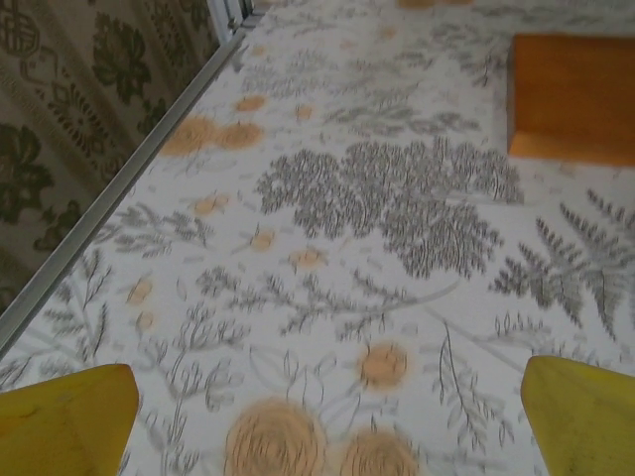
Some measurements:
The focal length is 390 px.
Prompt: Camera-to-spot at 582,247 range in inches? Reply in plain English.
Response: Relative to the camera, the spot at 582,247 sits at a depth of 7.5in.

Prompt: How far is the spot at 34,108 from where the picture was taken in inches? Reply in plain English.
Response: The estimated depth of the spot at 34,108 from the camera is 10.2in.

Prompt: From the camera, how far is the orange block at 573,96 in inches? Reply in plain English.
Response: The camera is separated from the orange block at 573,96 by 9.3in.

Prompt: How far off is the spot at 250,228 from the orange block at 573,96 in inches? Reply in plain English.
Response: The spot at 250,228 lies at a distance from the orange block at 573,96 of about 8.4in.

